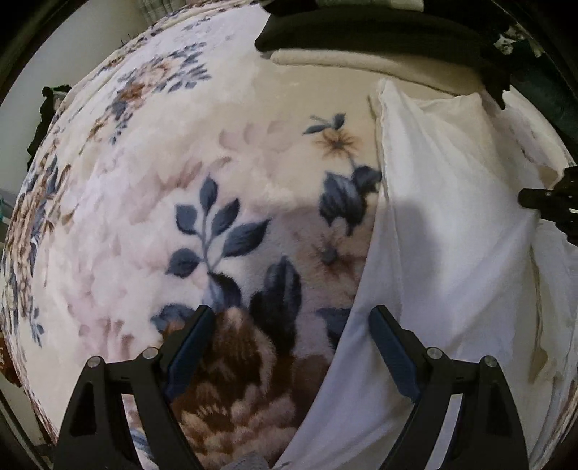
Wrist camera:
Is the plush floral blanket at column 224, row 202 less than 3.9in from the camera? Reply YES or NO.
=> NO.
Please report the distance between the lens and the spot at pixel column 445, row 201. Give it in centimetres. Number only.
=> 12.9
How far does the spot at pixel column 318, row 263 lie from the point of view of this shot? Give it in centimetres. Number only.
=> 12.4
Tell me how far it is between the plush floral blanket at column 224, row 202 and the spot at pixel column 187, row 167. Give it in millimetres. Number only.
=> 47
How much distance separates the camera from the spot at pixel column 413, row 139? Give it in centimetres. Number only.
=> 14.5
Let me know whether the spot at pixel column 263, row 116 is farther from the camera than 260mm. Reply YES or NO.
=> NO.
